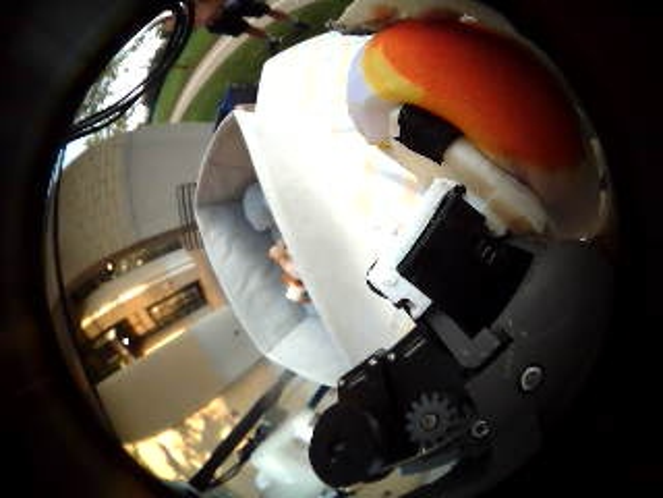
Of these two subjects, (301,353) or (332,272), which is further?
(301,353)

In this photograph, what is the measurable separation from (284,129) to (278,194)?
0.10 m

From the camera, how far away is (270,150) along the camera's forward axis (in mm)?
126

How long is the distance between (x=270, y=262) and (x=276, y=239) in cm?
5.5

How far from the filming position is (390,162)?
0.20 metres

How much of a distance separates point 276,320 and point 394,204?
32.1 cm

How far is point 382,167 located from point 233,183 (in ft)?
0.84

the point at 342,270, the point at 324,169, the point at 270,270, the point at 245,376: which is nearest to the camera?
the point at 342,270

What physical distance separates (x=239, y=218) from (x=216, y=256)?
3.70 inches

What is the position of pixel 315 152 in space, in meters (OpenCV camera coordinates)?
(-0.020, -0.127, 0.196)

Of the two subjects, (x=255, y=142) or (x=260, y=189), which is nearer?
(x=255, y=142)

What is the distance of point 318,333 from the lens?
11.57 inches

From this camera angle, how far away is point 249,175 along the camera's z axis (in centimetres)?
25.2

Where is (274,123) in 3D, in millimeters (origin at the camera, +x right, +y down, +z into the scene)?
(-63, -137, 143)

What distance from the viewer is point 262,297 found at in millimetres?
305

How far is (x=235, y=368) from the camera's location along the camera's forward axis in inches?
91.01

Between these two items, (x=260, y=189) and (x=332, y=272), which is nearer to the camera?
(x=332, y=272)

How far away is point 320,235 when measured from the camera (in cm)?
14.8

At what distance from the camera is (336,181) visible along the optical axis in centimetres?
21.3

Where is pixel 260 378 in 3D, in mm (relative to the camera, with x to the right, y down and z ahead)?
(-1331, 2519, 2232)

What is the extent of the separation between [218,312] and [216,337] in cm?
90.6

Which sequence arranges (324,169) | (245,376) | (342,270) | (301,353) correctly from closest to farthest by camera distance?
(342,270) → (324,169) → (301,353) → (245,376)

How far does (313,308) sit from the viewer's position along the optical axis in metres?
0.36
